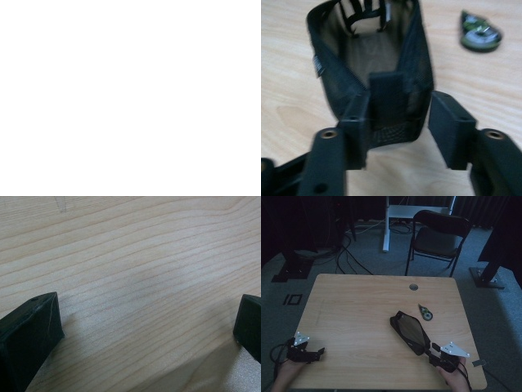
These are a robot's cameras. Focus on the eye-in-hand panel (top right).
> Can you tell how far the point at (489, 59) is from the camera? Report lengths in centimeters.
about 22.1 cm
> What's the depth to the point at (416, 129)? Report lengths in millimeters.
about 135 mm
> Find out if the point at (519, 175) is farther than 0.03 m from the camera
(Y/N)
Y
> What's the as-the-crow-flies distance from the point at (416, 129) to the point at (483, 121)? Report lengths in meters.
about 0.072 m
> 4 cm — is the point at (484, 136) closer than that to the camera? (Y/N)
N
